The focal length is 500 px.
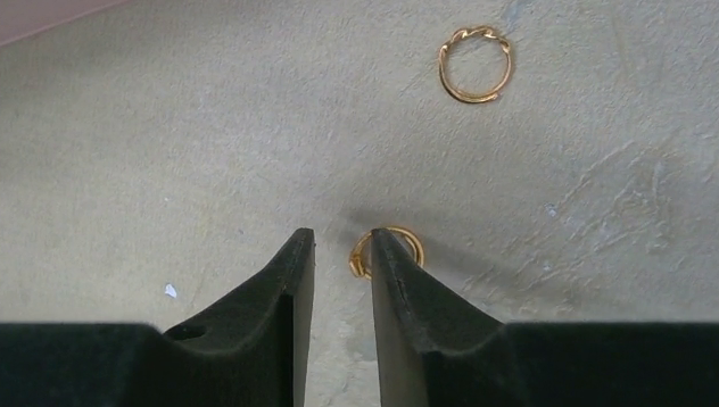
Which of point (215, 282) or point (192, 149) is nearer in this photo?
point (192, 149)

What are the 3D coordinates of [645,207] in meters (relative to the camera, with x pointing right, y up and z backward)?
(0.083, -0.001, -0.145)

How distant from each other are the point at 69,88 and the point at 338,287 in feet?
0.386

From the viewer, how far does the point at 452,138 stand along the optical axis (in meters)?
0.148

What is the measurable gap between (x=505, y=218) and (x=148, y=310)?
5.73 inches

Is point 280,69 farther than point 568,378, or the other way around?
point 280,69

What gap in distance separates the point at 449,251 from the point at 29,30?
0.153 meters

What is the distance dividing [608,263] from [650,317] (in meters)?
0.024

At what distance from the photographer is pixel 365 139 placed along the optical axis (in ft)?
0.505

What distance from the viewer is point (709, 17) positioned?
0.404 feet

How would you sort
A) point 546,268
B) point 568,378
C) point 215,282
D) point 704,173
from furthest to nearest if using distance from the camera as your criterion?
point 215,282
point 546,268
point 704,173
point 568,378

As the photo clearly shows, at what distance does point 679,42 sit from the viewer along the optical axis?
0.127 meters

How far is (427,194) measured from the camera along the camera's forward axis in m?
0.157

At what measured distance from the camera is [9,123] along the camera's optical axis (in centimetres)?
17.9

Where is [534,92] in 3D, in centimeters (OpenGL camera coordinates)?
(4.9, 3.1, -13.9)

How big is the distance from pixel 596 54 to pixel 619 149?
2.8 centimetres

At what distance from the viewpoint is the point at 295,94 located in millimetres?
153

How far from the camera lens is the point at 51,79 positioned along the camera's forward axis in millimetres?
168

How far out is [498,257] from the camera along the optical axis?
16.1cm

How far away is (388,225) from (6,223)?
0.160 meters

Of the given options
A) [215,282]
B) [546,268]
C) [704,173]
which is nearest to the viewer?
[704,173]

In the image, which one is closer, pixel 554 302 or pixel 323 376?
pixel 554 302

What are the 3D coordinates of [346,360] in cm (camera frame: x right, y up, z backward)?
(-0.5, -6.0, -19.0)
